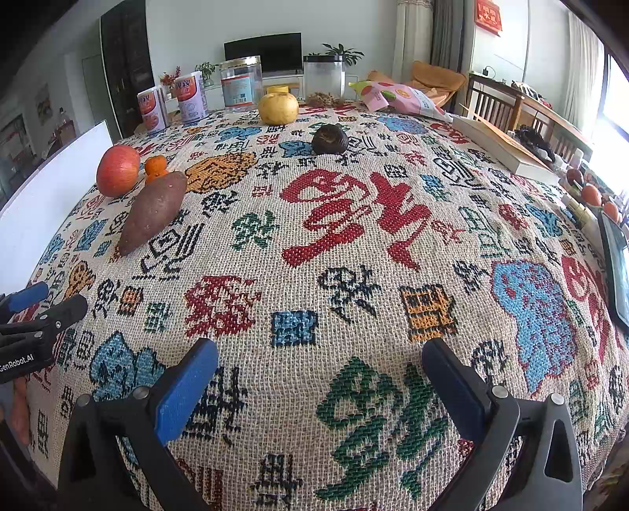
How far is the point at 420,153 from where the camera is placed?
254 mm

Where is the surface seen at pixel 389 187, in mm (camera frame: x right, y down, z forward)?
(64, -74, 200)

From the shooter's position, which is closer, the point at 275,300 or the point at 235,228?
the point at 275,300

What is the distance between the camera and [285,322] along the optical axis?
0.393 feet

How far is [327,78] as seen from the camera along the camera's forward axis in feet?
1.180

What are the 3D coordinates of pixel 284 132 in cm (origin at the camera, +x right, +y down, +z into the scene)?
(-4.6, -19.3, 29.8)

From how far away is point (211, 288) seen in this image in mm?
132

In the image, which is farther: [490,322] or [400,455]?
[490,322]

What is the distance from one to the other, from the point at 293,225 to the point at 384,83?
1.454 ft

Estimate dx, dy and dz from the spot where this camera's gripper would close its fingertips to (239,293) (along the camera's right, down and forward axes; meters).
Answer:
(-0.045, -0.023, 0.002)

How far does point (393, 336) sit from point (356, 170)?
0.540 feet

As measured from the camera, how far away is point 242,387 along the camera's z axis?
0.097m

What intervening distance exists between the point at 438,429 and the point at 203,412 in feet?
0.351

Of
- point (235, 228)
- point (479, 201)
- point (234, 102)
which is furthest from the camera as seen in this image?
point (234, 102)

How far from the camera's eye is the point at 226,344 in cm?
11.1

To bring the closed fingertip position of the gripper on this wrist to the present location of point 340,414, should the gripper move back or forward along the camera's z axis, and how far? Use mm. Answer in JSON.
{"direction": "back", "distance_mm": 39}

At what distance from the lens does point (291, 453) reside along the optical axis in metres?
0.079

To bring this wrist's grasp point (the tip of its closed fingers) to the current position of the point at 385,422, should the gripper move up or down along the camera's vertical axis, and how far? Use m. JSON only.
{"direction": "down", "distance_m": 0.029}

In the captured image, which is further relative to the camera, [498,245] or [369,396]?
[498,245]

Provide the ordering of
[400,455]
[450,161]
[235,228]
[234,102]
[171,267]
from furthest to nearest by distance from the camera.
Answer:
[234,102] → [450,161] → [235,228] → [171,267] → [400,455]

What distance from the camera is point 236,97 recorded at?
38.0 centimetres

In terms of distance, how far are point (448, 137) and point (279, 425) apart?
428 mm

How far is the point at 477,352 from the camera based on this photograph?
0.336 feet

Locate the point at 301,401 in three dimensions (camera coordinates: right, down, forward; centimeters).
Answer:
(-0.7, 5.7, 9.4)

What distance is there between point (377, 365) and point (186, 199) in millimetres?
207

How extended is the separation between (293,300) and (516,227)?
209mm

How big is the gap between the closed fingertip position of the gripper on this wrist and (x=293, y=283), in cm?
3.3
